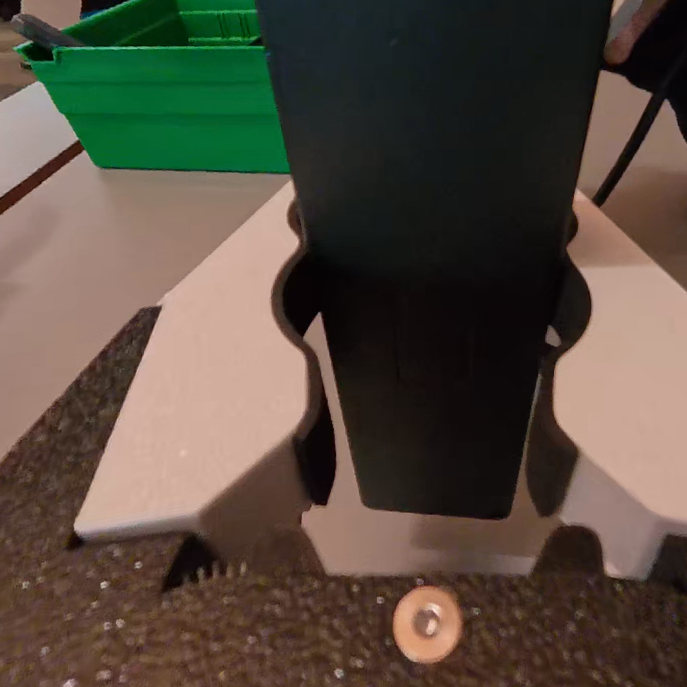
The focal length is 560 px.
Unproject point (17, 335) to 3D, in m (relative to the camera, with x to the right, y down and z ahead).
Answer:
(-0.173, -0.010, 0.342)

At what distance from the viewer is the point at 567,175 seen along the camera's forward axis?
3.14 inches

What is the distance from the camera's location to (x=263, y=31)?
0.073m

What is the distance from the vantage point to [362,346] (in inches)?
4.65

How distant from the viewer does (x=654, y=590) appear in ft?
0.177

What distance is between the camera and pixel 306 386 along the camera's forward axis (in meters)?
0.082

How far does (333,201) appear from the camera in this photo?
0.093 m

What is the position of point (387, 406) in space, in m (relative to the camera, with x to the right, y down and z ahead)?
(0.011, 0.013, 0.130)

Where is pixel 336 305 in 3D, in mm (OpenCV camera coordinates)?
(0, -8, 112)

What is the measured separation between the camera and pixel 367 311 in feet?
0.362

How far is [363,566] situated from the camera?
21.4cm

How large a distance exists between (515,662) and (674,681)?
0.013 metres

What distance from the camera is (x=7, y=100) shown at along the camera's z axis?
644mm
